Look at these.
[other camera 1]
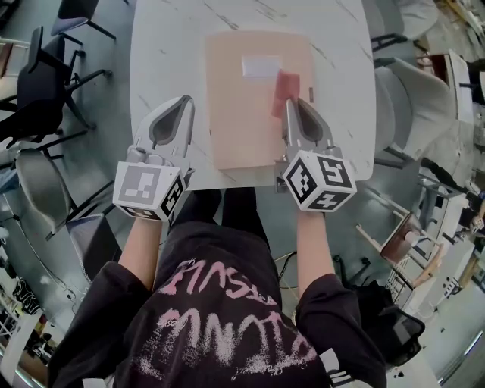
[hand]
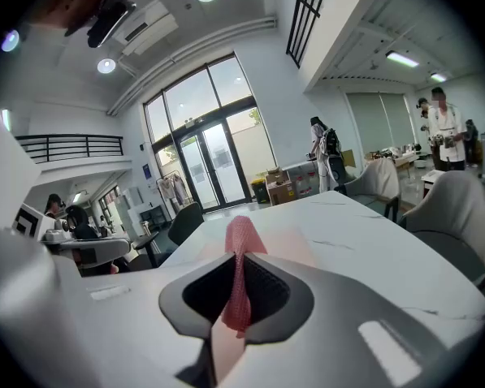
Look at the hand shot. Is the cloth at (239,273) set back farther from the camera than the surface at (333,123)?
No.

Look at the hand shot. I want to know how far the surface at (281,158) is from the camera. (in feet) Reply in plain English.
8.5 feet.

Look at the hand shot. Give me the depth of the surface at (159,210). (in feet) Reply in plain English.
I'd estimate 11.1 feet.

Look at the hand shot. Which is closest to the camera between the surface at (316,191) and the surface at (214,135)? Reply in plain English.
That's the surface at (316,191).

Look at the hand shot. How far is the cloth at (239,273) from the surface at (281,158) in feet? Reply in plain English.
Close to 9.1 feet.

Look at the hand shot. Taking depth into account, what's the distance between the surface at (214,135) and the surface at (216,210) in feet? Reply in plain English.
Roughly 6.6 feet in a straight line.

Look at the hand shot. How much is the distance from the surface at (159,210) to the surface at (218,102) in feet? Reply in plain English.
It's about 11.6 feet.

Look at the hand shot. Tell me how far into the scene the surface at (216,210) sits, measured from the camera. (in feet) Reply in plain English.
Roughly 11.1 feet.

